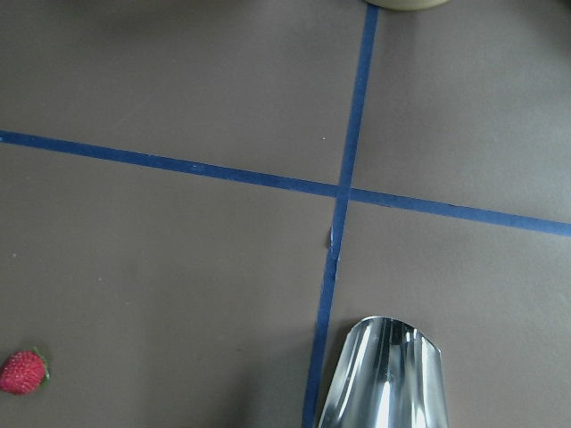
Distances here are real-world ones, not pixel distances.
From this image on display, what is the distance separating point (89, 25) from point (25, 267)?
0.21m

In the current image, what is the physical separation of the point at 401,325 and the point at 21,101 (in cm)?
35.7

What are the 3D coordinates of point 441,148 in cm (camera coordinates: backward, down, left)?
(-33.3, -5.2, -12.5)

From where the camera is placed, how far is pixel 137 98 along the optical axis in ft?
1.11

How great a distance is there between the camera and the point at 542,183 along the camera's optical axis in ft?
1.08

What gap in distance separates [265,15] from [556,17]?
9.44 inches

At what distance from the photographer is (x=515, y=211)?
0.33 metres

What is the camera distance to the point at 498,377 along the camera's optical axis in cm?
32.3

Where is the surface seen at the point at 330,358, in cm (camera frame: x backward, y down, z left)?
(-32.6, 11.5, -3.5)

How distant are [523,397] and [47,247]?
397 mm

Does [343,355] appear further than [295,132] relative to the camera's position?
No

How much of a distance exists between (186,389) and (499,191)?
29.5 centimetres

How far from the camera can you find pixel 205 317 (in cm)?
32.9

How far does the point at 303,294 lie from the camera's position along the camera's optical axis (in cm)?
32.9

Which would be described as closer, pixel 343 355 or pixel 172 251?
pixel 343 355

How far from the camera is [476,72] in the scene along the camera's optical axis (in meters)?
0.34

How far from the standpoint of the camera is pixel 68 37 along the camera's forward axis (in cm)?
34.3

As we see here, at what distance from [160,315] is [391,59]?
0.917ft

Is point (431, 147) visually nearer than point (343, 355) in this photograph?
No

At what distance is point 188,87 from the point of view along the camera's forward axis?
33.9 centimetres

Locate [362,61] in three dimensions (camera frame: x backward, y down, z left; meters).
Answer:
(-0.338, -0.124, -0.062)
